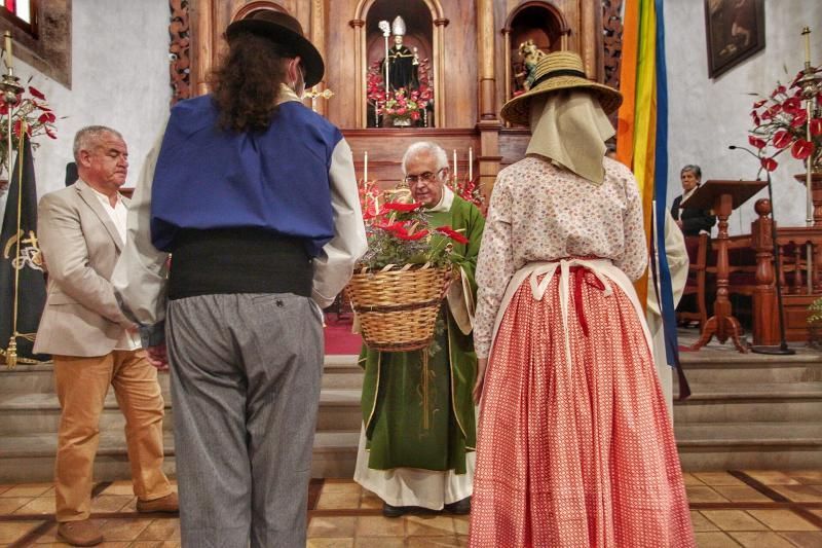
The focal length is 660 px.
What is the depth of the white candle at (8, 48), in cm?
459.0
